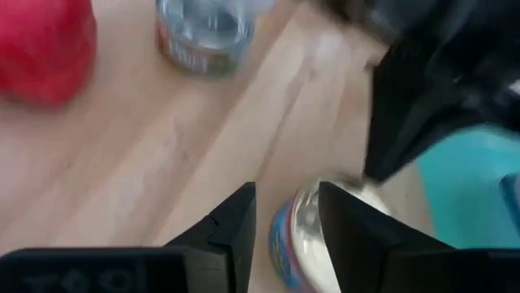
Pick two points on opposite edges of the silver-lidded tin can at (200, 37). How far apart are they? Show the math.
Actual size ~ 7.8 cm
Endpoints: (156, 37), (252, 37)
Size in the image = 252 - 156 = 96 px
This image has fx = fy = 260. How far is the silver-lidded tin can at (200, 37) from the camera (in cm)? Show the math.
Depth = focal length * actual size / size in the image = 260 * 7.8 / 96 = 21.1 cm
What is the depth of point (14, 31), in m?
0.127
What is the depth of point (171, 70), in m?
0.209
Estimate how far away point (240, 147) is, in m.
0.201
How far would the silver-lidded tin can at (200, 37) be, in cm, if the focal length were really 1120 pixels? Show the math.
Depth = focal length * actual size / size in the image = 1120 * 7.8 / 96 = 91.0 cm
